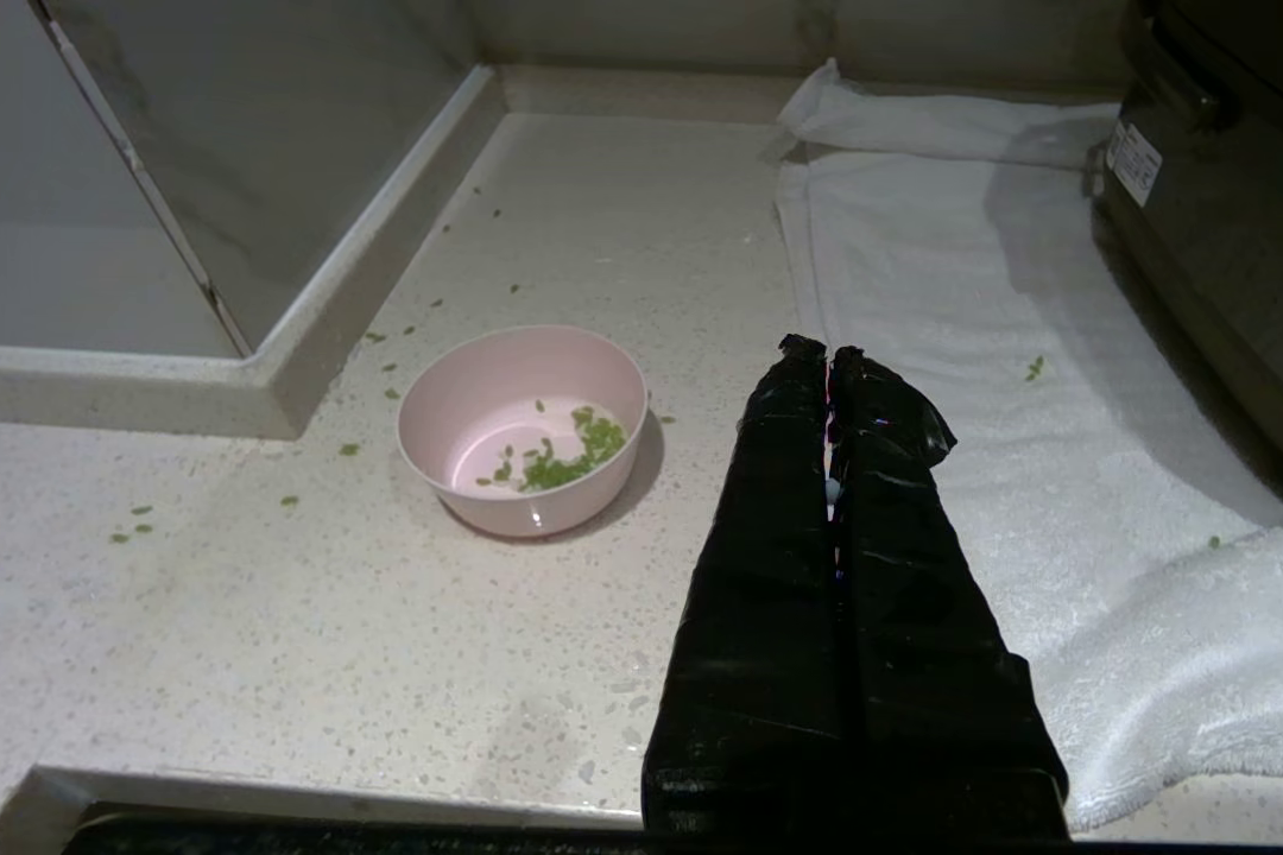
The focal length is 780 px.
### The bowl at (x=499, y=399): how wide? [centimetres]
about 11.6 cm

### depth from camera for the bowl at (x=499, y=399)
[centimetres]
about 42.1 cm

